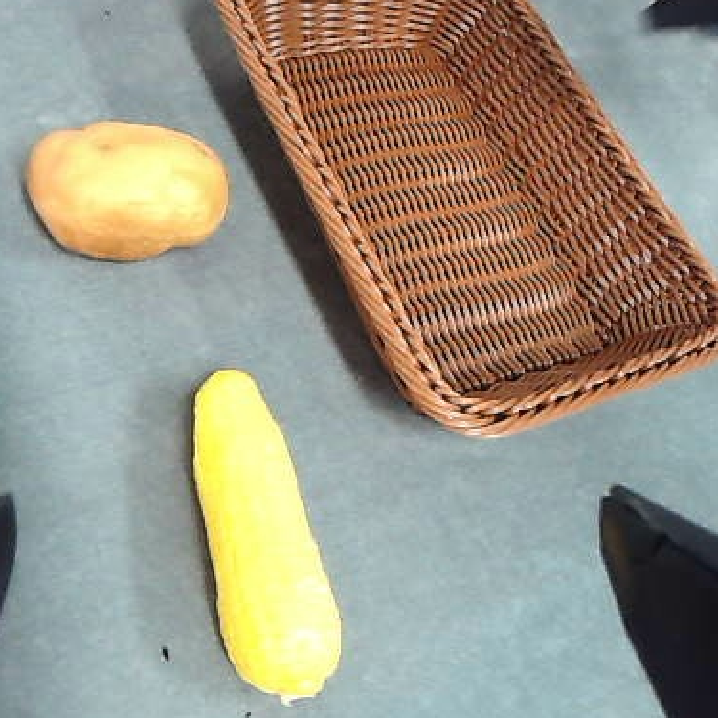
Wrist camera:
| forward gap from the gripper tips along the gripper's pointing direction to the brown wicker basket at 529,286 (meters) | 0.350 |
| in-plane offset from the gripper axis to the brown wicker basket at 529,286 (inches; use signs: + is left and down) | [-4.8, 2.6] |
